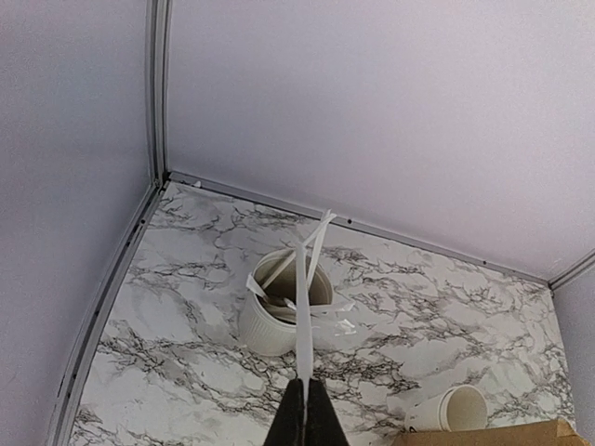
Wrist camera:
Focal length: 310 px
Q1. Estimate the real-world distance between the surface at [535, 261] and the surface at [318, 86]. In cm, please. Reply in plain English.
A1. The distance is about 78.0 cm.

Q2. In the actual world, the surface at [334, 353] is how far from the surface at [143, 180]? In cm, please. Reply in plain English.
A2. approx 49.9 cm

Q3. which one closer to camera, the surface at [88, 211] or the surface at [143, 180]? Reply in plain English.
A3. Looks like the surface at [88, 211].

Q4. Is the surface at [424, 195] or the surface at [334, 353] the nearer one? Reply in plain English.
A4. The surface at [334, 353] is the nearer one.

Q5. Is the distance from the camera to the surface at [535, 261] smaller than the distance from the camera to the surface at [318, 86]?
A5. No.

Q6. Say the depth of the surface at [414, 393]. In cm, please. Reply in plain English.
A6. Looks like 48.6 cm.

